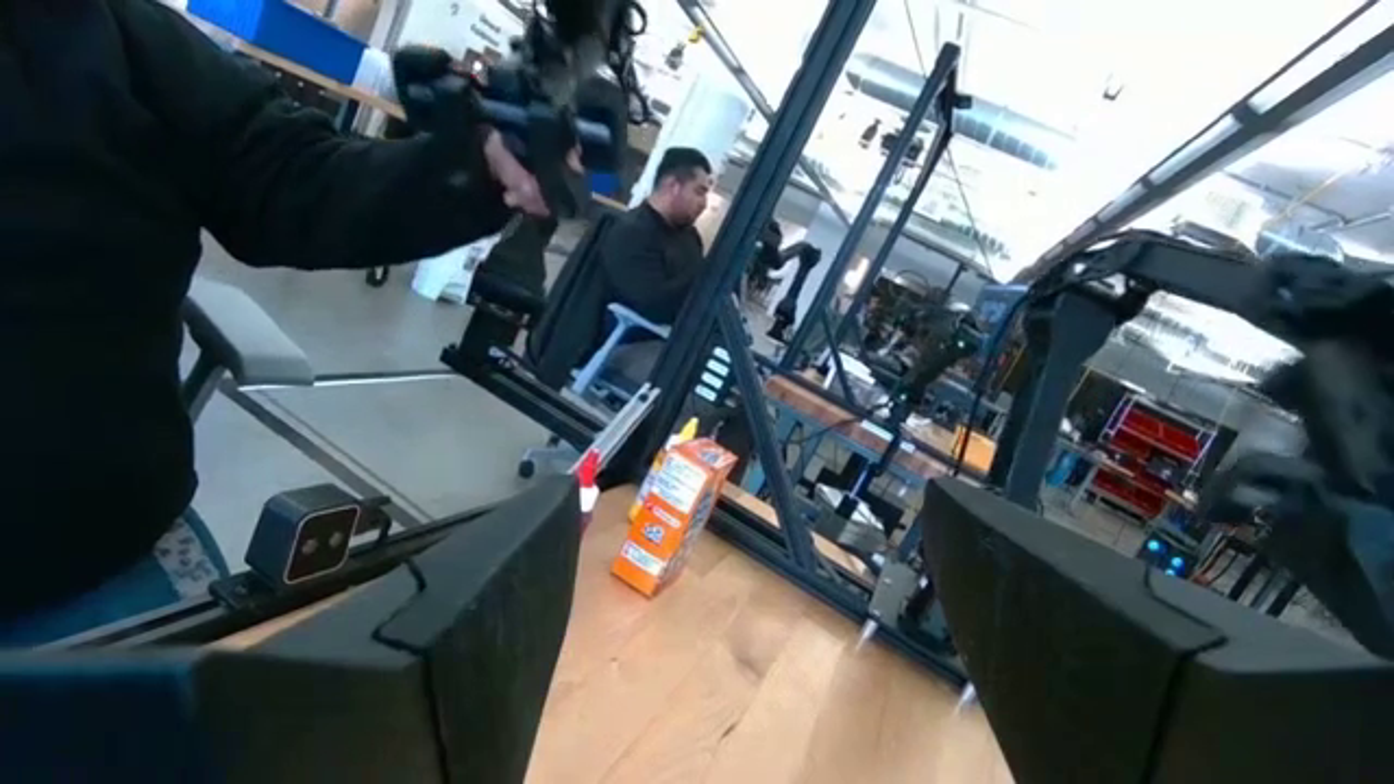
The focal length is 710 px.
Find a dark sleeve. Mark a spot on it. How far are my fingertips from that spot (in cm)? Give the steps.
Where the fingertips would meet: at (762, 508), depth ~ 10.9 cm
Dark sleeve: at (316, 199), depth ~ 51.7 cm
Ahead = object depth - fingertip depth = 51.7 - 10.9 = 40.8 cm
Right of the fingertips ~ -28.7 cm
Down from the fingertips ~ -15.7 cm
Distance = sqrt(ahead**2 + right**2 + down**2) = sqrt(40.8**2 + (-28.7)**2 + (-15.7)**2) = 52.3 cm
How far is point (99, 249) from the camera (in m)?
0.456
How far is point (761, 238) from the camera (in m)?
0.759
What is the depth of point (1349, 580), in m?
0.356
